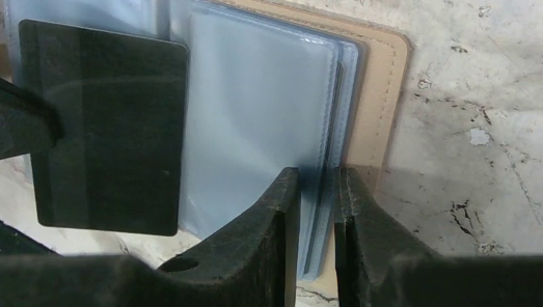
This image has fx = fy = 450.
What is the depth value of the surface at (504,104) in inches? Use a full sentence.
From where the picture was taken, the surface at (504,104) is about 4.7 inches away.

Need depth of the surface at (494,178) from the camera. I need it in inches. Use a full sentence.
The surface at (494,178) sits 5.1 inches from the camera.

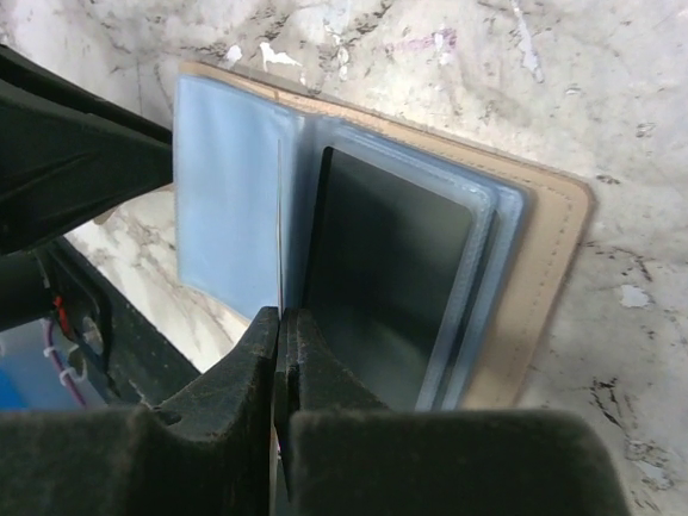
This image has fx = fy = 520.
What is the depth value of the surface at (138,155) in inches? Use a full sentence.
From where the picture was taken, the surface at (138,155) is about 7.8 inches away.

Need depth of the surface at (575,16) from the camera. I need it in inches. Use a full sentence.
The surface at (575,16) sits 4.4 inches from the camera.

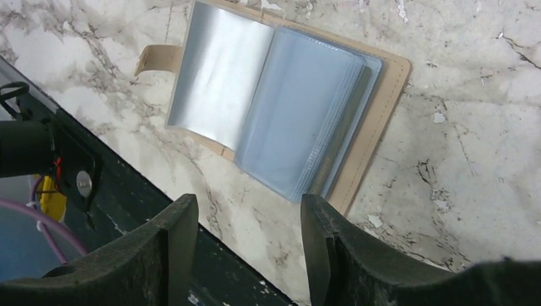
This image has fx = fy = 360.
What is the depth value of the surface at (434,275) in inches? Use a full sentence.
From where the picture was taken, the surface at (434,275) is about 2.5 inches away.

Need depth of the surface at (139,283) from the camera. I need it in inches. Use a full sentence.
The surface at (139,283) sits 3.0 inches from the camera.

